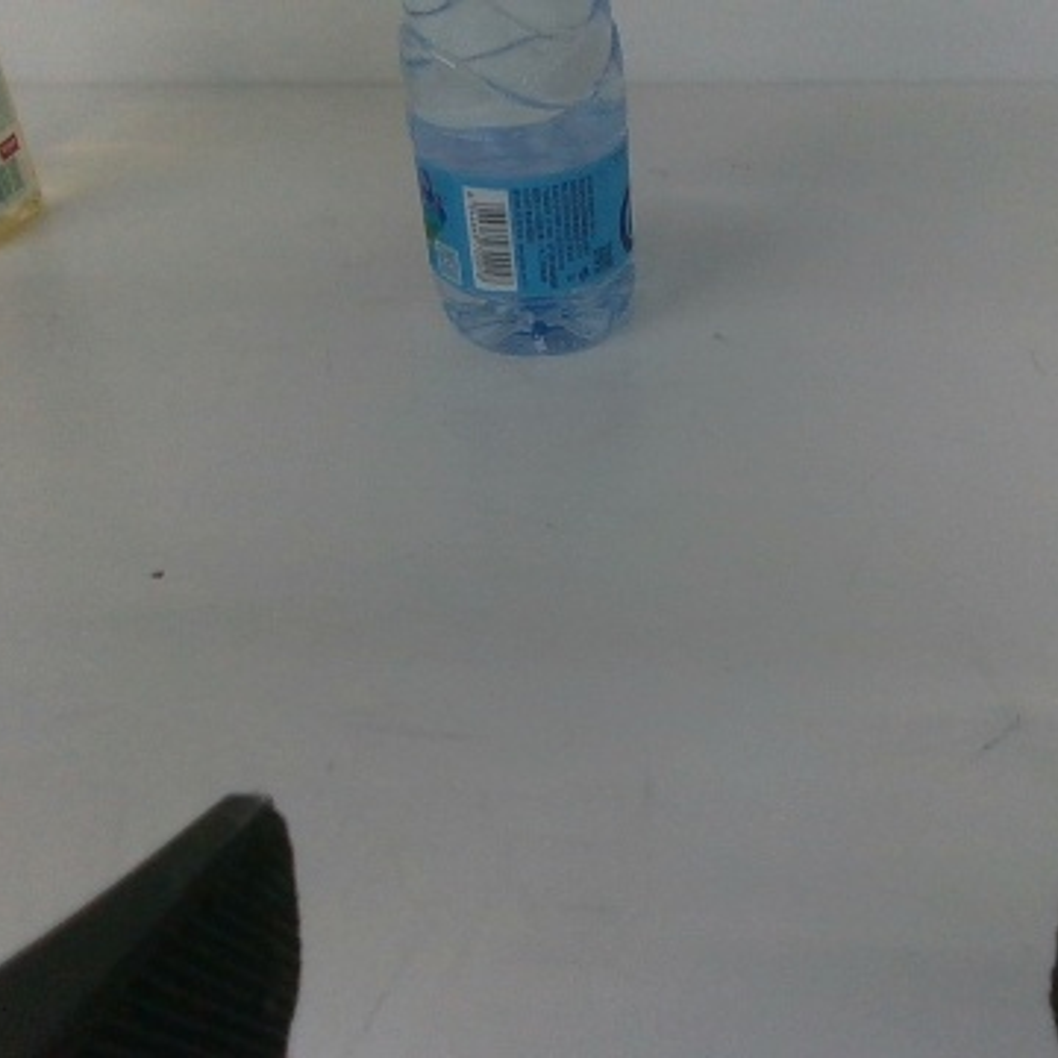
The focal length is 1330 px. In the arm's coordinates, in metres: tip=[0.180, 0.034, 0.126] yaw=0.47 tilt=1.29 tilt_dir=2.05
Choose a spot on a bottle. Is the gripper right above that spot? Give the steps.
Bottle: at (509, 60)
Where the gripper would land: below the picture
Error right in the picture ≈ -0.037 m
Error up in the picture ≈ 0.295 m
Picture right, in the arm's axes = (cos(yaw), sin(yaw)) = (cos(0.47), sin(0.47)) = (0.892, 0.453)
Picture up, in the arm's axes = (-sin(yaw), cos(yaw)) = (-0.453, 0.892)
Move = error right × picture right + error up × picture up = -0.037 × (0.892, 0.453) + 0.295 × (-0.453, 0.892) = (-0.167, 0.246) m
Goal = tip + move = (0.180, 0.034) + (-0.167, 0.246) = (0.013, 0.280) m
Distance to move = √((-0.167)² + 0.246²) = 0.297 m
Lined up (within 0.02 m)? 0.297 ≥ 0.02, so no
